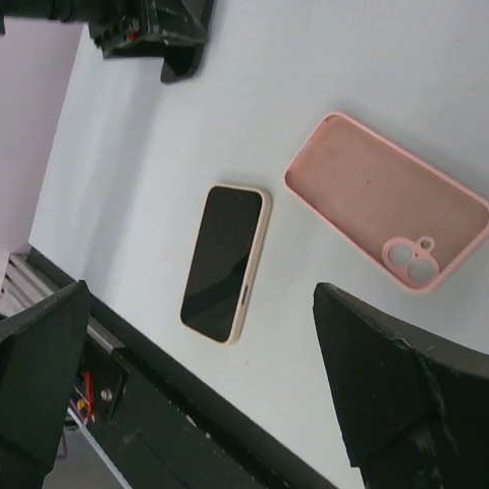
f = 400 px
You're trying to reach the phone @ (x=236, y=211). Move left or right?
Right.
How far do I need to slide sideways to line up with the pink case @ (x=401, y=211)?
About 14.3 centimeters right.
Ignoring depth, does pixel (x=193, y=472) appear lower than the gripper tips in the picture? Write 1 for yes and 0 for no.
1.
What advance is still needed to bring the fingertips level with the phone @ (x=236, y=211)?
Around 18.3 centimeters forward.
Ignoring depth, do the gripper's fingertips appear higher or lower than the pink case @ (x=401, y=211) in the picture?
In the picture, the gripper's fingertips appear lower than the pink case @ (x=401, y=211).
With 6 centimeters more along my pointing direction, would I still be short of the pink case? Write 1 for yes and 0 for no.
1
